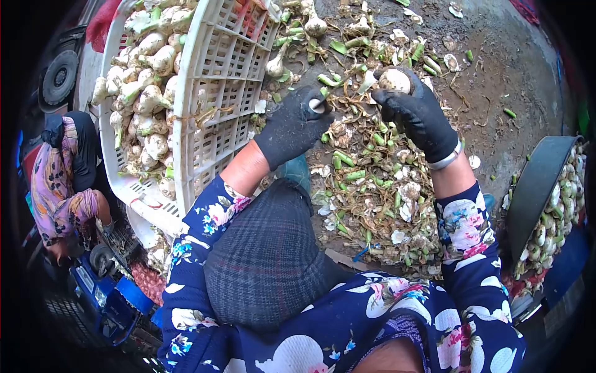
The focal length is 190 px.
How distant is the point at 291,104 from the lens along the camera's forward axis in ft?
0.727

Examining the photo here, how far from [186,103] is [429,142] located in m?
0.317

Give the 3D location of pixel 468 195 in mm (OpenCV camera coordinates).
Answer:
(208, 9, 188)

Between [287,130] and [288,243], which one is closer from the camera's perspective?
[288,243]

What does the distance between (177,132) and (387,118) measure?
0.985 ft

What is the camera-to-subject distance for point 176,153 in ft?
0.699

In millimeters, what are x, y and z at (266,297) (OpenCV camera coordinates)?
(-40, 97, 147)

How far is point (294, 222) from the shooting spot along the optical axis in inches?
9.84

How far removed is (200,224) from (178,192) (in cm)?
7.3

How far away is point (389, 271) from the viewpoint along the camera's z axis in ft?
2.165

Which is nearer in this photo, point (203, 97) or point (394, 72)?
point (394, 72)

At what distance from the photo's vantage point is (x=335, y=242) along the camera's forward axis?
2.065 feet

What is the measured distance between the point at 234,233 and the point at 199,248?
60mm

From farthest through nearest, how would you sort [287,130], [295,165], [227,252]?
[295,165] → [287,130] → [227,252]

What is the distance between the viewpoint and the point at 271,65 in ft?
1.176

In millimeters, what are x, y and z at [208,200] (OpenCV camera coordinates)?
(-140, 17, 233)

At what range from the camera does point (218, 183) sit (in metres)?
0.238

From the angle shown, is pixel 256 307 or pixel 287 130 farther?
pixel 287 130

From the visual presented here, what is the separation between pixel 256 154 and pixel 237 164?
3.4 centimetres

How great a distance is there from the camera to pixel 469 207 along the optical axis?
187mm

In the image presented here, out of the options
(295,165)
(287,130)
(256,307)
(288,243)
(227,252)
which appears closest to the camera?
(256,307)

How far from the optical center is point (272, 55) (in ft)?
1.258

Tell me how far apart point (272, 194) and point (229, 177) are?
0.089 metres
